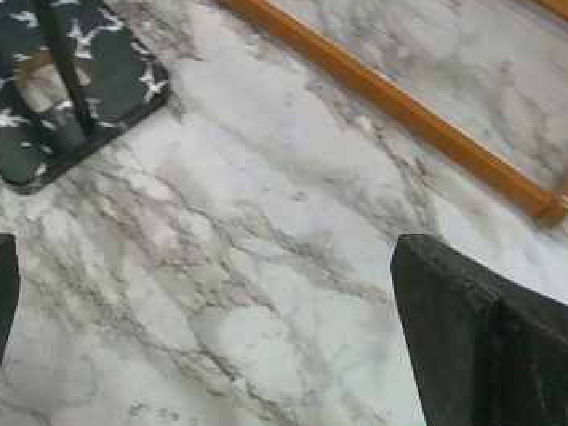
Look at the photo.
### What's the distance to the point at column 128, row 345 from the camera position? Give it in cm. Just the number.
40.2

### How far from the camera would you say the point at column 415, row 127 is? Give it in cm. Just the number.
46.5

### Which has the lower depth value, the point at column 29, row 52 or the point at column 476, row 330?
point at column 476, row 330

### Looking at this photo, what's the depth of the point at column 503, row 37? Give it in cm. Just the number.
51.7

